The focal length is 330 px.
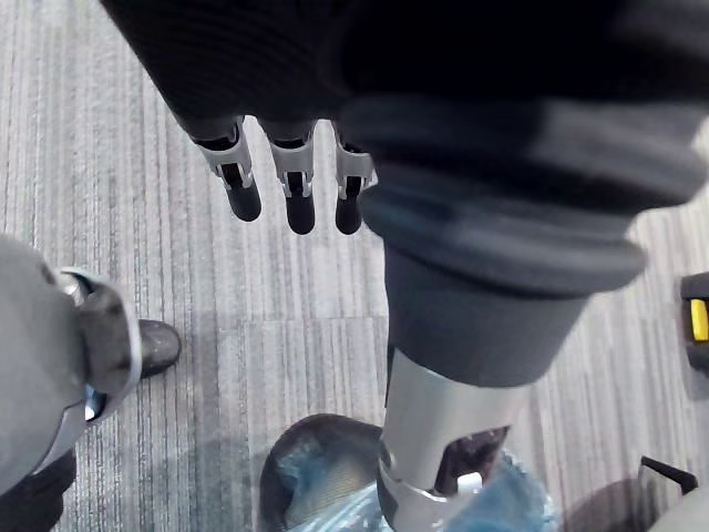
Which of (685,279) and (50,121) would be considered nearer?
(50,121)

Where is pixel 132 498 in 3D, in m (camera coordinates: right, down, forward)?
(-0.257, 0.244, 0.372)

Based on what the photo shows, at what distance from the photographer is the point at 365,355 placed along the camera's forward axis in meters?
0.519

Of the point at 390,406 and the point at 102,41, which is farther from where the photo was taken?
the point at 102,41

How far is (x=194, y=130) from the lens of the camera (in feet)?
0.307

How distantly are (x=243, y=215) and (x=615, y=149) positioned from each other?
0.173 metres

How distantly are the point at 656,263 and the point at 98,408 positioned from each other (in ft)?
4.400

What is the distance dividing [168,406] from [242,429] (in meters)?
0.091

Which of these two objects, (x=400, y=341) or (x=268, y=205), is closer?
(x=400, y=341)

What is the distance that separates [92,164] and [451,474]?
492 millimetres

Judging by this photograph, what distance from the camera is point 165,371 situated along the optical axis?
402 mm

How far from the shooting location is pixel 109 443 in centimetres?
36.8

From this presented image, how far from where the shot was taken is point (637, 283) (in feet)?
3.122

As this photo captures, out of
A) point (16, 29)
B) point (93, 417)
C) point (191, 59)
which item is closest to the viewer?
point (191, 59)

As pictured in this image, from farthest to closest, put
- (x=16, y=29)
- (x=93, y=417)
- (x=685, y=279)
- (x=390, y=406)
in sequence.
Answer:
(x=685, y=279) > (x=16, y=29) > (x=93, y=417) > (x=390, y=406)

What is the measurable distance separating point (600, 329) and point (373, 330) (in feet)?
2.133

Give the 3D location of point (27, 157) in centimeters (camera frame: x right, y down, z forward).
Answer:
(-37.0, -13.2, 36.5)

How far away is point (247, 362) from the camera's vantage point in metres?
0.443

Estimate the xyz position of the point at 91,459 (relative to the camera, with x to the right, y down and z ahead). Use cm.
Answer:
(-29.3, 19.5, 35.9)

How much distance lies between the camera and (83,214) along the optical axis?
1.254ft

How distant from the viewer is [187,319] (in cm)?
41.9

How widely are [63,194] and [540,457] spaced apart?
2.875 feet

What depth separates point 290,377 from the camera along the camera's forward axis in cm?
46.5
